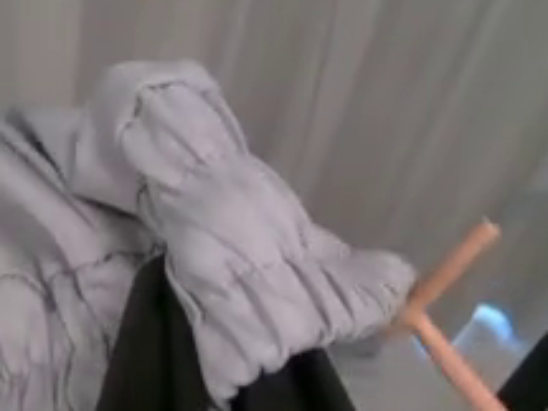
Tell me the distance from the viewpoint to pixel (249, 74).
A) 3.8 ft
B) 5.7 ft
A)

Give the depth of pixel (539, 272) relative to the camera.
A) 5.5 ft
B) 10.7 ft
A)

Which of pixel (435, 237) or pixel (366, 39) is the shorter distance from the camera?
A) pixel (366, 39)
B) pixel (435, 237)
A)

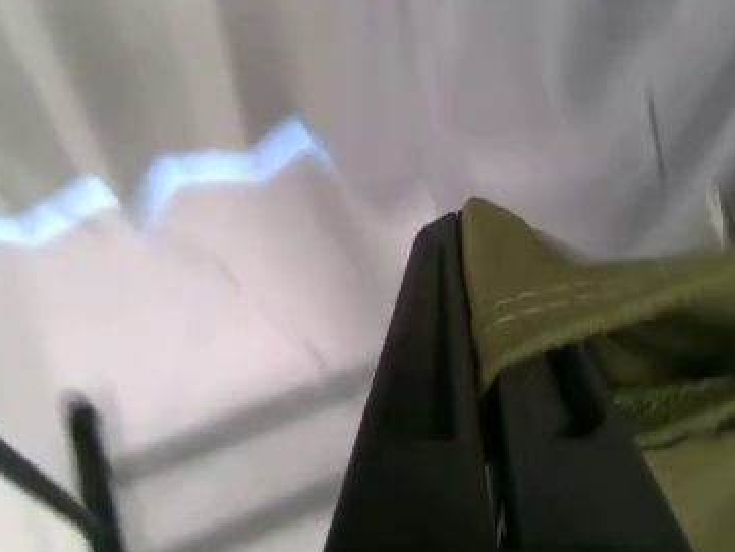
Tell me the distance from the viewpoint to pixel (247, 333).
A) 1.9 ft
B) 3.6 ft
B)

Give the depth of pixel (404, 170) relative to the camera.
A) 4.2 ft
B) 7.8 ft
A)

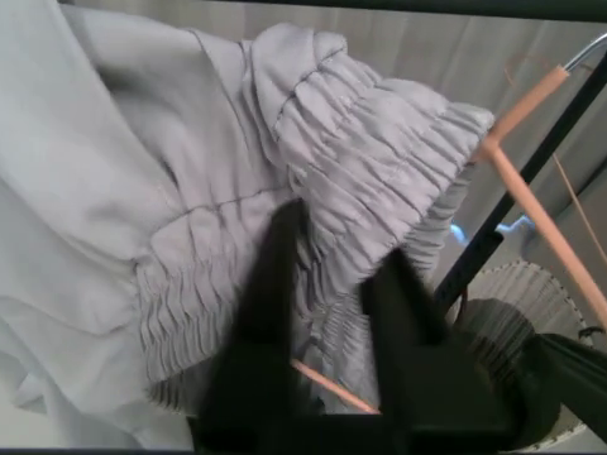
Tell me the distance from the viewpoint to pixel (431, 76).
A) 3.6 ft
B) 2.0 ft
A)

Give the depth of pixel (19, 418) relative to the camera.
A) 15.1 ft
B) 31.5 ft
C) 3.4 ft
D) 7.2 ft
C)

